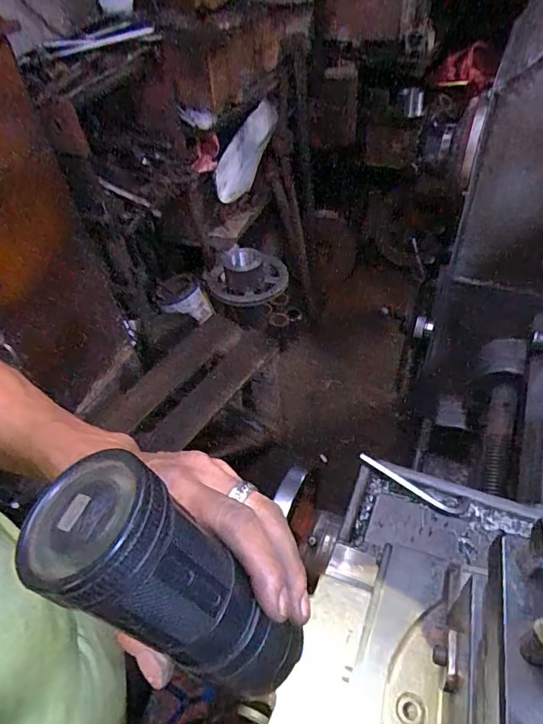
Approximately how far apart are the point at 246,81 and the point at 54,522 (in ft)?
4.606

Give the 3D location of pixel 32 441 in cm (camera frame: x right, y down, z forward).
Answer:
(-15.3, 5.1, 30.5)

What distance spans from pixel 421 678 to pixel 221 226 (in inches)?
57.42

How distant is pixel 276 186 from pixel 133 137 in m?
0.643

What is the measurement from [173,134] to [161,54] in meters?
0.176

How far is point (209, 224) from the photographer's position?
155.6 cm

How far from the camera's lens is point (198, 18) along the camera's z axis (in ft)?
4.021

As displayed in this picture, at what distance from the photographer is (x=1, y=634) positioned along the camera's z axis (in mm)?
289

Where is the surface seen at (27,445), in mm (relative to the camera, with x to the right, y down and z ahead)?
(-157, 54, 308)

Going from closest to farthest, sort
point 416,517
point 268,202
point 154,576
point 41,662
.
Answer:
point 154,576 < point 41,662 < point 416,517 < point 268,202

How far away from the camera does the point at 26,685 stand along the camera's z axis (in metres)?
0.296

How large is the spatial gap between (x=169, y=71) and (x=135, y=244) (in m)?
0.515

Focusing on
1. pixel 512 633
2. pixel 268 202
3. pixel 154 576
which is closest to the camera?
pixel 154 576

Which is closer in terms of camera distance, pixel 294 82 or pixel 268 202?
pixel 294 82

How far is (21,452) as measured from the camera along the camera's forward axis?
0.313 meters

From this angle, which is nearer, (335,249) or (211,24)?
(211,24)

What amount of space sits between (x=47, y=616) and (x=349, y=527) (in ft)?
0.824

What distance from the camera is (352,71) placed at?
58.07 inches

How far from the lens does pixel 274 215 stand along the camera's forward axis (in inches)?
72.40

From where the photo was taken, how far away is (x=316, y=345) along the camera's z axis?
175.0 cm

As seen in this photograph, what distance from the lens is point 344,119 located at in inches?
60.20

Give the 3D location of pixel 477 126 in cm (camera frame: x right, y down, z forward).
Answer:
(26.9, -30.9, 62.3)

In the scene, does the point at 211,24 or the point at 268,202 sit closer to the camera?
the point at 211,24
